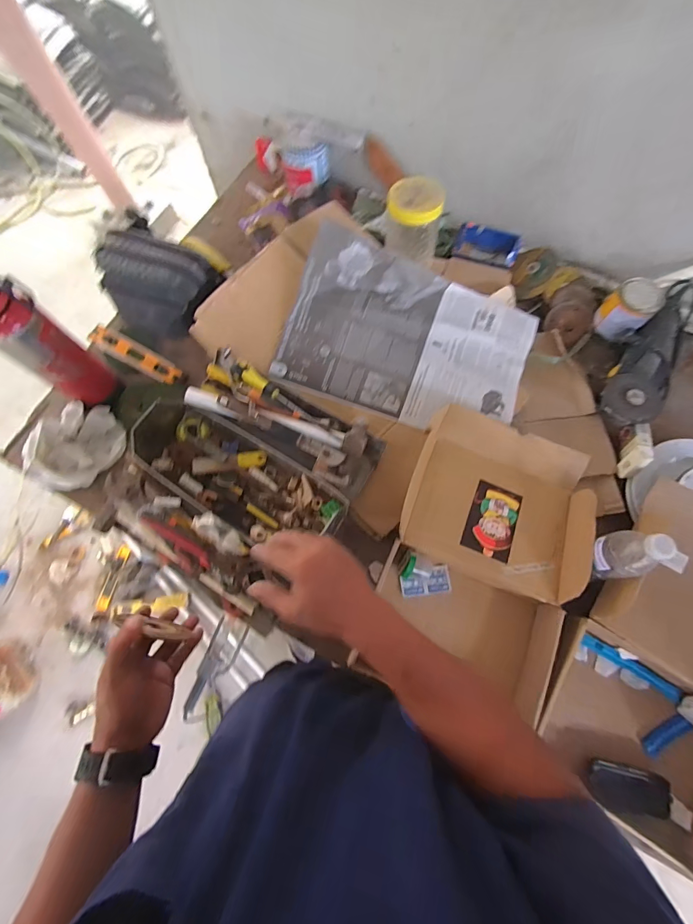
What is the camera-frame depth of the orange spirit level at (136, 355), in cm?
77.0
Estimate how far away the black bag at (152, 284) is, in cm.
76.3
